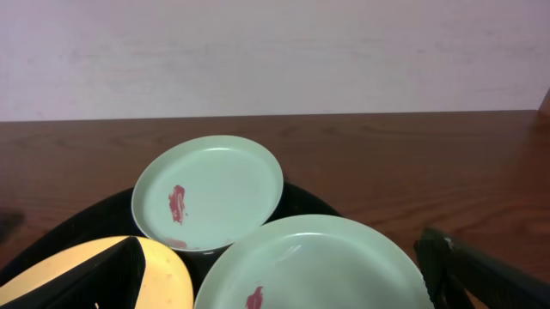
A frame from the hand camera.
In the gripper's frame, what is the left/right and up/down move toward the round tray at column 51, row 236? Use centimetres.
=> 24.6 centimetres left / 14.0 centimetres down
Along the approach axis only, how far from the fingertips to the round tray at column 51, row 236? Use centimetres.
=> Approx. 16.6 centimetres
